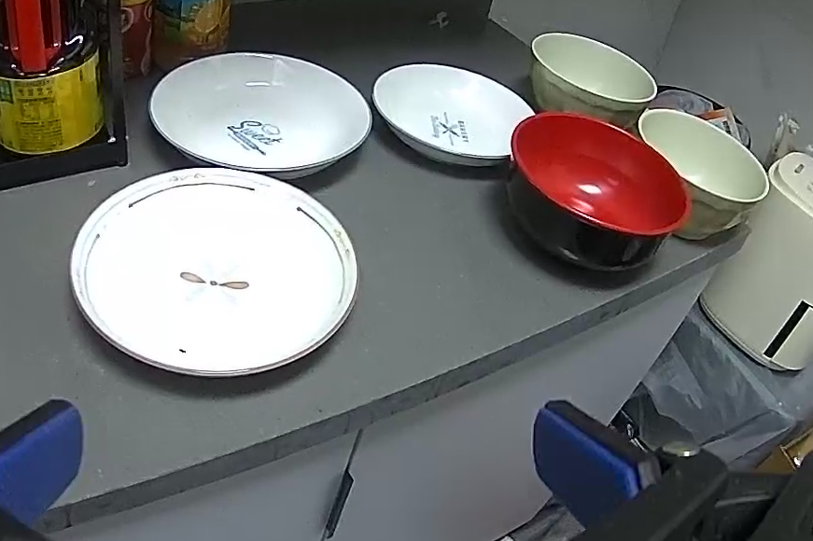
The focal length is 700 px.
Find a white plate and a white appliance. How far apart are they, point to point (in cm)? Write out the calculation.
White plate: at (205, 272), depth ≈ 49.7 cm
White appliance: at (781, 294), depth ≈ 77.6 cm
Offset in the image plane ≈ 69.0 cm
Depth offset = 77.6 − 49.7 = 27.9 cm
Total distance = √(offset in the image plane² + depth offset²) = √(69.0² + 27.9²) = 74.4 cm
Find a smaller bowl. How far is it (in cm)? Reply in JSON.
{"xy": [714, 205], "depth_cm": 56.4}
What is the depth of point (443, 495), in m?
0.67
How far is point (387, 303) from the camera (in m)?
0.51
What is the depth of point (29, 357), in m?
0.43
